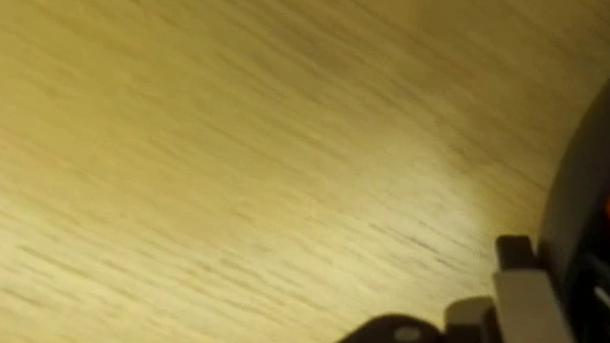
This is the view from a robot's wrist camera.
### what is distance of the spot at 23,266 to the camera
Round it.
The spot at 23,266 has a depth from the camera of 21 cm.

### How far off is the spot at 128,318 from whoever took this picture? Round it.
The scene depth at the spot at 128,318 is 22 cm.

### Distance from the spot at 299,17 to the spot at 495,66? Round it.
The spot at 495,66 and the spot at 299,17 are 5 cm apart.

### How far does the camera sit from the spot at 68,176? Round it.
From the lens, the spot at 68,176 is about 20 cm away.

### Depth ordering question: the spot at 57,301 in front of the spot at 299,17 relative to the camera? Yes or no?
No

### Is the spot at 495,66 in excess of 40 cm from the lens? Yes or no?
No

### For this image, determine the depth of the spot at 127,203. Round it.
The distance from the camera to the spot at 127,203 comes out to 20 cm.

